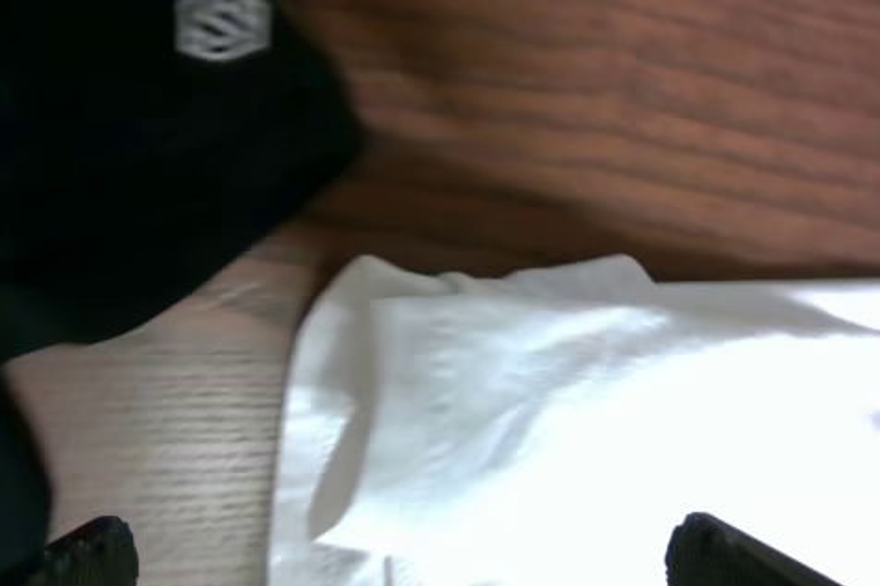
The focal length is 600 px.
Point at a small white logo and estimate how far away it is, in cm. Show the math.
Pixel: (224, 26)
Edge pixels: (178, 31), (268, 31)
Size in pixels = 268 - 178 = 90 px
Physical size ~ 1.9 cm
Distance = focal length * physical size / size in pixels = 600 * 1.9 / 90 = 12.7 cm
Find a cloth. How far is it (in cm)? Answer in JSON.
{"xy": [540, 405], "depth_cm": 16.5}
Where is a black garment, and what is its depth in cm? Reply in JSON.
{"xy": [56, 165], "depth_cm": 13.2}
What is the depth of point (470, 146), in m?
0.16
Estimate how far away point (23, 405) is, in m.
0.16
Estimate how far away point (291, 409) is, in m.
0.17
